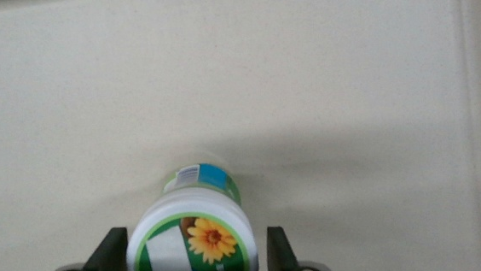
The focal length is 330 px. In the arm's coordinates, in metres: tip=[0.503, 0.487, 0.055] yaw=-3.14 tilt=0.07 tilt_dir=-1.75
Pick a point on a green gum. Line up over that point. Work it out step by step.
Green gum: at (195, 260)
Going straight down, the gripper lands at: (198, 236)
Gap right in the image: about 0.000 m
Gap up in the image: about -0.001 m
Image right, in the arm's axes = (cos(yaw), sin(yaw)) = (cos(-3.14), sin(-3.14)) = (-1.000, -0.002)
Image up, in the arm's axes = (-sin(yaw), cos(yaw)) = (0.002, -1.000)
Move = gap right * image right + gap up * image up = 0.000 * (-1.000, -0.002) + (-0.001) * (0.002, -1.000) = (0.000, 0.001) m
Target = tip + move = (0.503, 0.487) + (0.000, 0.001) = (0.503, 0.488) m
Length of the move = sqrt(0.000^2 + 0.001^2) = 0.001 m
Lined up to begin with (within 0.02 m)? 0.001 < 0.02, so yes
